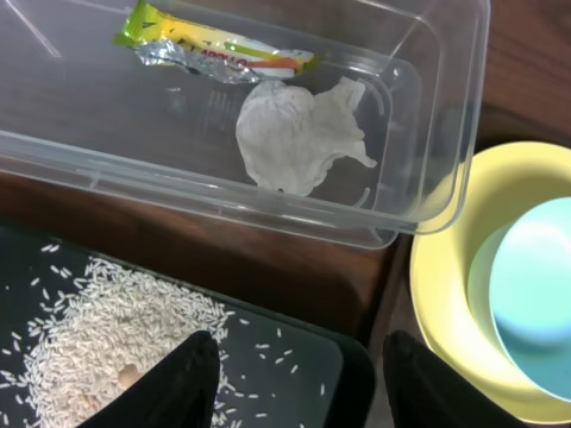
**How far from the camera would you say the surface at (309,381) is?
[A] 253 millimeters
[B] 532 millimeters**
[A] 253 millimeters

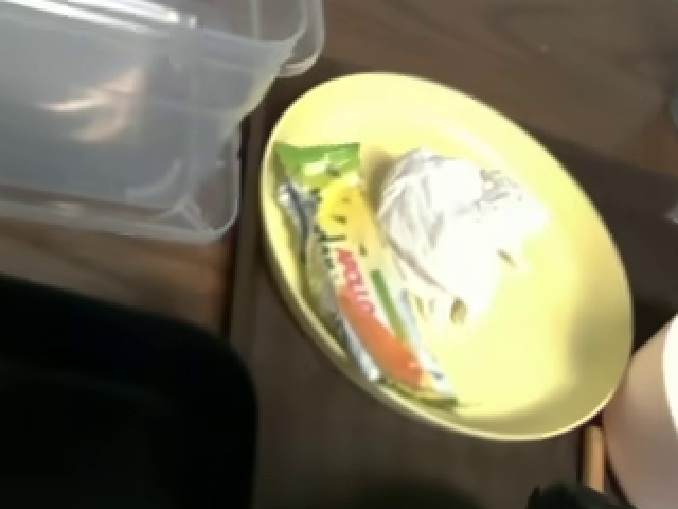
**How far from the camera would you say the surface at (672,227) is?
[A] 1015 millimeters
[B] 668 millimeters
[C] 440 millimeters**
[C] 440 millimeters

